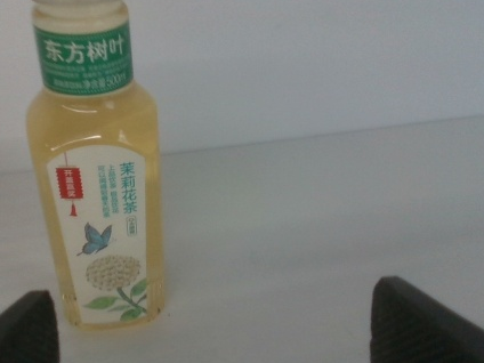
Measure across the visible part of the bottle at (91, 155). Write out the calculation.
Physical size ≈ 5.5 cm
Edge pixels: (32, 158), (158, 152)
Size in pixels = √((158 − 32)² + (158 − 152)²) = 126 px
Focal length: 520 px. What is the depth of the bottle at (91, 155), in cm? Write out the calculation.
Distance from the camera = focal length × physical size / size in pixels = 520 × 5.5 / 126 = 22.7 cm
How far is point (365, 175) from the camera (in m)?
0.43
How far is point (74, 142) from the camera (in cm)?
22.2
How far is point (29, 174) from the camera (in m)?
0.42
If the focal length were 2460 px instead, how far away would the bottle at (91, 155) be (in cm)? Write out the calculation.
Distance from the camera = focal length × physical size / size in pixels = 2460 × 5.5 / 126 = 107.4 cm
